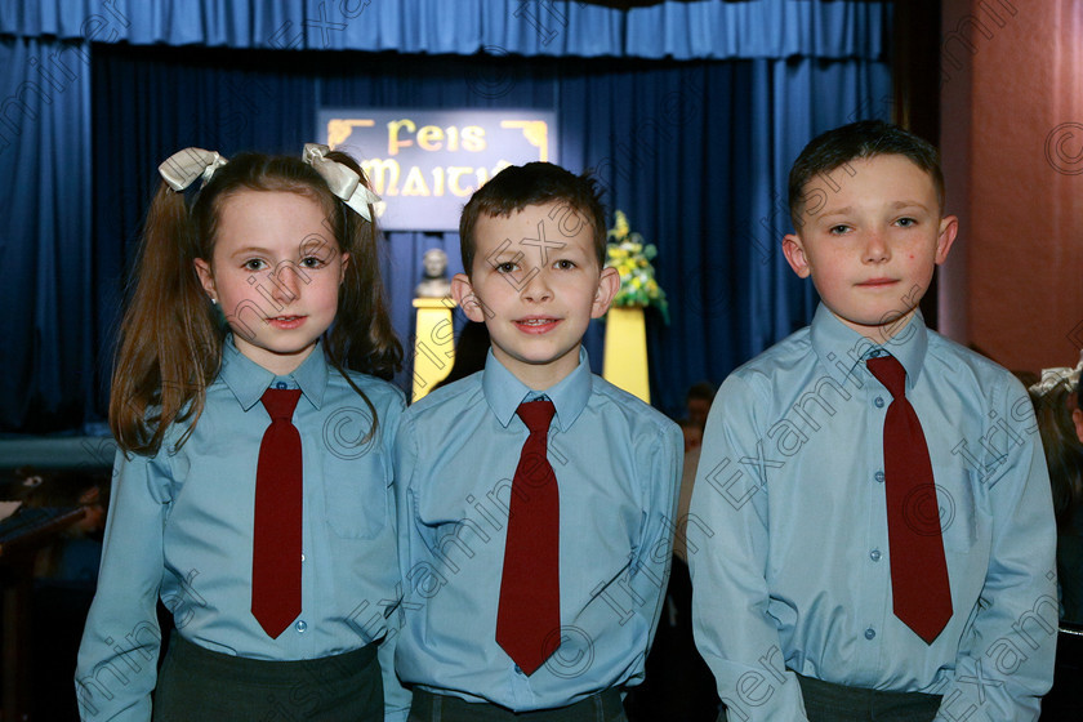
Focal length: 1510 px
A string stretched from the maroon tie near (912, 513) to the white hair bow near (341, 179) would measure 2.3 ft.
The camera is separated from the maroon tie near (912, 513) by 4.9 ft.
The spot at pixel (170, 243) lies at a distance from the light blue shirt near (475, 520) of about 1.5 ft.
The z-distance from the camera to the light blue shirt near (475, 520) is 5.1 ft.
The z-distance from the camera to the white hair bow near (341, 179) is 5.4 ft.
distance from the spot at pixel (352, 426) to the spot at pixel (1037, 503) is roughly 2.3 ft
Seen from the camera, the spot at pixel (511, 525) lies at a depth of 5.1 ft.
